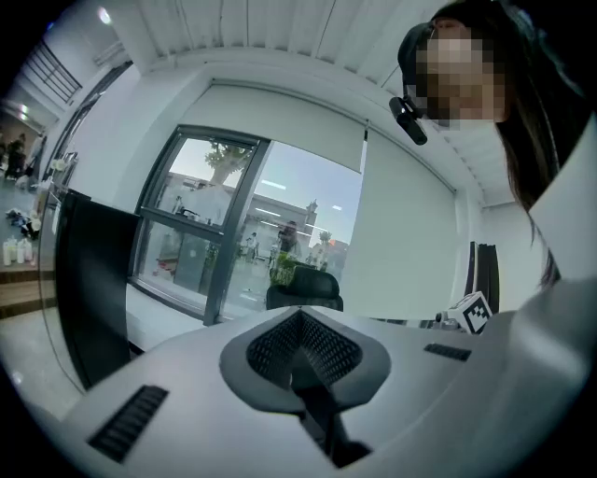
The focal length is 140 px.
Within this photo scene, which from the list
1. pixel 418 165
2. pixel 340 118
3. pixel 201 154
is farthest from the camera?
pixel 418 165

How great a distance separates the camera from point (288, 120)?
40.47 inches

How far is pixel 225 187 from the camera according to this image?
100.2 centimetres

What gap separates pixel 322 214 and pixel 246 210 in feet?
1.92

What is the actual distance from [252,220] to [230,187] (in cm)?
32.4

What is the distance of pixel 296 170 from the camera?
3.542 feet

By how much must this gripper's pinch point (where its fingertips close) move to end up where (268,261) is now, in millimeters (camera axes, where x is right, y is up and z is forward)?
(-233, -127, 923)

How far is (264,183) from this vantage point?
1044 mm

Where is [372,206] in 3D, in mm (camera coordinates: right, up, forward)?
(632, 265, 1102)

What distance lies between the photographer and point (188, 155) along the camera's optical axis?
0.96 m

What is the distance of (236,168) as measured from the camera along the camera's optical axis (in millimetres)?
1021

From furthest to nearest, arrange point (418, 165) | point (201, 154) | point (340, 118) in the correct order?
point (418, 165)
point (340, 118)
point (201, 154)

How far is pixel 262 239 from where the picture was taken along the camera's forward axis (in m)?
1.04

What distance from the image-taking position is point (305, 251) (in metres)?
1.07

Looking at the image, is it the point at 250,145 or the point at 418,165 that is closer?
the point at 250,145

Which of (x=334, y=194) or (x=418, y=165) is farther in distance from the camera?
(x=418, y=165)

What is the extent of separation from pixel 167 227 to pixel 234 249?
664 millimetres

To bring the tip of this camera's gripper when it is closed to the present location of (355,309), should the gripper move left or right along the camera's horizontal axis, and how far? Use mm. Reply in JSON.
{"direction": "right", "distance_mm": 455}

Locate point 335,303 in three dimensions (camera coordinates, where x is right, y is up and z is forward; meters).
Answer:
(0.250, -0.447, 0.883)

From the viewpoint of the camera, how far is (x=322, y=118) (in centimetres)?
109.1

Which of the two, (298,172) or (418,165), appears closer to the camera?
(298,172)

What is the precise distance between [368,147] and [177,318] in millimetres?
2204

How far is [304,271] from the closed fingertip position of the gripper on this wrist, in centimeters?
73.3

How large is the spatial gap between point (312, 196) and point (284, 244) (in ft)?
1.43

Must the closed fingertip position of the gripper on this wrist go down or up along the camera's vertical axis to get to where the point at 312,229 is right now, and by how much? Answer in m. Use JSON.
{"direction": "up", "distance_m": 0.120}

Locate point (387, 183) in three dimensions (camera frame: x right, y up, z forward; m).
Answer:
(0.844, 0.515, 1.154)

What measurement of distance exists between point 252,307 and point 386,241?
123.9cm
